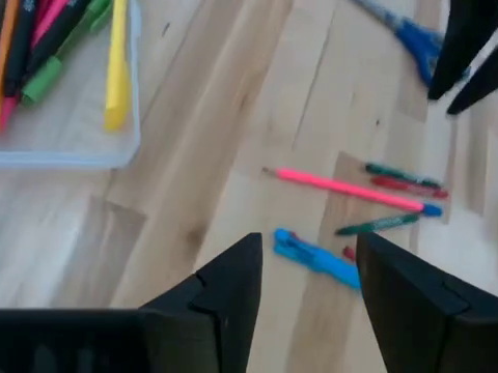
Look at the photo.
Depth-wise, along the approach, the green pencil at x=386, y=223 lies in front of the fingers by 17.7 cm.
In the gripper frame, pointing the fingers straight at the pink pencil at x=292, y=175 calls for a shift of 0.2 cm to the left and 3.0 cm down.
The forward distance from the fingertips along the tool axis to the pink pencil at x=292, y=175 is 17.4 cm.
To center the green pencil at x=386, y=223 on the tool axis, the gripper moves 8.4 cm to the right and 7.6 cm down.
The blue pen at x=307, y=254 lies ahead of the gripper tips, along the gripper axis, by 13.5 cm.
